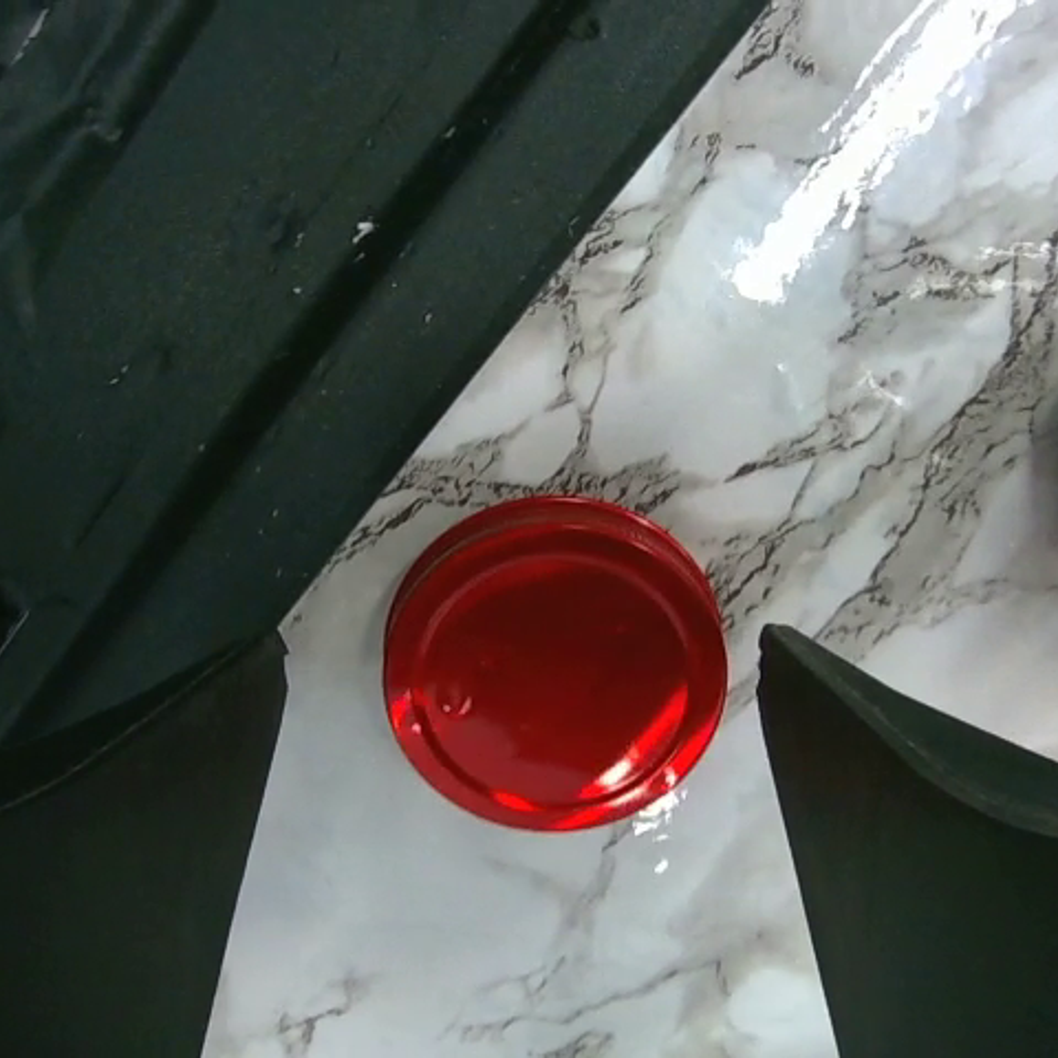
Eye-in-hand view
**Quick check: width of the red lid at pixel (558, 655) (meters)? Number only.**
0.060

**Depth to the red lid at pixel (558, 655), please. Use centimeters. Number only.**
15.1

